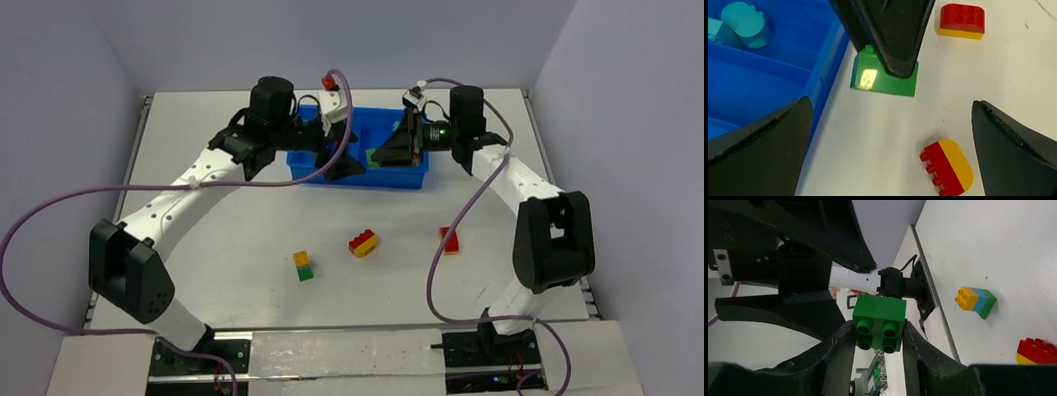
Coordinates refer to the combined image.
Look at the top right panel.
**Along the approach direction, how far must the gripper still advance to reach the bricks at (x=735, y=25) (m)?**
About 0.222 meters.

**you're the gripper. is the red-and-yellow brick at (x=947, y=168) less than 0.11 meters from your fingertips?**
No.

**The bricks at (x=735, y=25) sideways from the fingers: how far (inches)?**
Approximately 8.4 inches to the left.

